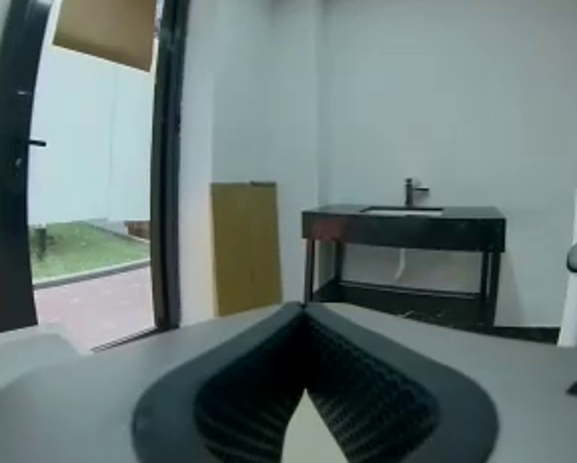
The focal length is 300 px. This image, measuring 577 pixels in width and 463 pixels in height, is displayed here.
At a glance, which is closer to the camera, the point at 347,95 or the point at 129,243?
the point at 129,243

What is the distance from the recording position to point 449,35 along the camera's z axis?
155.3cm

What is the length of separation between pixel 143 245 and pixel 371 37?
2.09 metres

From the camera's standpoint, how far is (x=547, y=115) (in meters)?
1.38

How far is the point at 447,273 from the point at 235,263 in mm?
1334

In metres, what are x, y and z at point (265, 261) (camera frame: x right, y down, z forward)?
(-0.156, 0.207, 2.107)

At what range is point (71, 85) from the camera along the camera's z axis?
3.878 feet

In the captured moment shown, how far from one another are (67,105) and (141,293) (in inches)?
47.59

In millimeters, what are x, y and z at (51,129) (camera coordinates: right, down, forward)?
(-1123, -415, 1157)

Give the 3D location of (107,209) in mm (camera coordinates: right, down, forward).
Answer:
(-961, -79, 1492)

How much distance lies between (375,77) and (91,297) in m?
2.29

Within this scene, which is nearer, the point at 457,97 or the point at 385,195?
the point at 457,97

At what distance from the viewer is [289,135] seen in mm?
2065

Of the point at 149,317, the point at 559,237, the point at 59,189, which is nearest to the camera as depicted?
the point at 59,189

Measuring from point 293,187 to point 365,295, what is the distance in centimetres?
86.7

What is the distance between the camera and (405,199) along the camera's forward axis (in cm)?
188.2

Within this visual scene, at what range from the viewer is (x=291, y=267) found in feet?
7.36

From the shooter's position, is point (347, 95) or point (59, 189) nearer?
point (59, 189)

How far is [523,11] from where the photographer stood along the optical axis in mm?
1266

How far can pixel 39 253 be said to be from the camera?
126.2 cm

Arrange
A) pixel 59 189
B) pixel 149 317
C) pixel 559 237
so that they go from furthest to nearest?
pixel 149 317 > pixel 559 237 > pixel 59 189

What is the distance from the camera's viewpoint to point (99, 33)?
3.996 feet

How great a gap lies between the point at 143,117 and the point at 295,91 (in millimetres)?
1055
